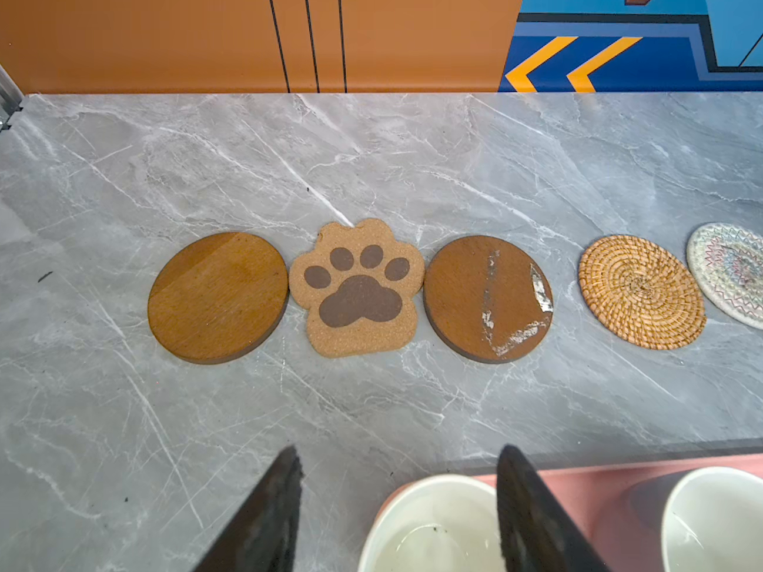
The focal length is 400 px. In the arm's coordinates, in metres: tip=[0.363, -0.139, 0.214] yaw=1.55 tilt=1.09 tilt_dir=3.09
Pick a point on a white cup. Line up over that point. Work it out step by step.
White cup: pixel (705, 536)
Where the gripper would land: (380, 508)
Gap right in the image ≈ 0.200 m
Gap up in the image ≈ -0.009 m
Image right, in the arm's axes = (cos(yaw), sin(yaw)) = (cos(1.55), sin(1.55)) = (0.021, 1.000)
Image up, in the arm's axes = (-sin(yaw), cos(yaw)) = (-1.000, 0.021)
Move = gap right × image right + gap up × image up = 0.200 × (0.021, 1.000) + (-0.009) × (-1.000, 0.021) = (0.013, 0.200) m
New position = tip + move = (0.363, -0.139) + (0.013, 0.200) = (0.376, 0.061) m
Distance to move = √(0.013² + 0.200²) = 0.200 m
Lined up before the move (within 0.02 m)? 0.200 ≥ 0.02, so no
